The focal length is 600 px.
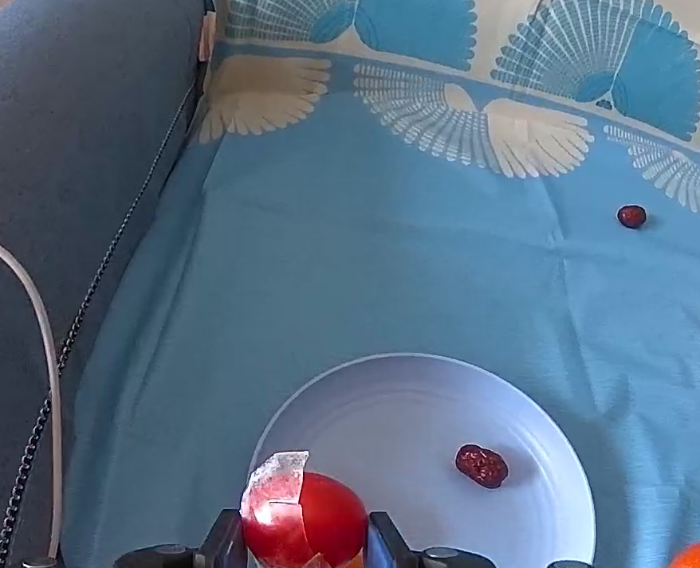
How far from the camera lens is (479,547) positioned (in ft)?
0.988

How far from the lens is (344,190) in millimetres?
511

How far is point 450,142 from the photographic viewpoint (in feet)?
1.914

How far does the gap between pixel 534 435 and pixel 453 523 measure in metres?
0.078

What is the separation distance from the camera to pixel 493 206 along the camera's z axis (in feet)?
1.725

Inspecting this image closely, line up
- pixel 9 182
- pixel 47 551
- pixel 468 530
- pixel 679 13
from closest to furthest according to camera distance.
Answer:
pixel 47 551
pixel 9 182
pixel 468 530
pixel 679 13

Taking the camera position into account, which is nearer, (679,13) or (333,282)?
(333,282)

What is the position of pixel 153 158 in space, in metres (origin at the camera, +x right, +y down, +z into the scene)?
(-0.157, -0.106, 0.458)

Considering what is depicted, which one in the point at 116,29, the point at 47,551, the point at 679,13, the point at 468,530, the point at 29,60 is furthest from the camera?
the point at 679,13

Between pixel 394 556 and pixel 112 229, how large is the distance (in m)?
0.341

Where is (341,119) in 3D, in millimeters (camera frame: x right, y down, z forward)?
(-7, -169, 594)

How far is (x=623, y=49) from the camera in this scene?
599 mm

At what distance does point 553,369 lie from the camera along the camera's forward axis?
40.6 centimetres

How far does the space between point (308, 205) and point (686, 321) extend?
1.119 feet

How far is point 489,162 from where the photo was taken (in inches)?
22.51

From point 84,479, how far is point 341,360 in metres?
0.178

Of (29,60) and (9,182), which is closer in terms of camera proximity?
(9,182)

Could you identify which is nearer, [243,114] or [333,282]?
[333,282]

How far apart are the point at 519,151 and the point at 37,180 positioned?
0.465 metres

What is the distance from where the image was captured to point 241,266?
0.424m

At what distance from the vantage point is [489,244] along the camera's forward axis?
19.28 inches

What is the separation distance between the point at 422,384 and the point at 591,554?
0.146 meters

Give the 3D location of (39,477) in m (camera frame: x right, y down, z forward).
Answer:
(-0.157, 0.094, 0.259)
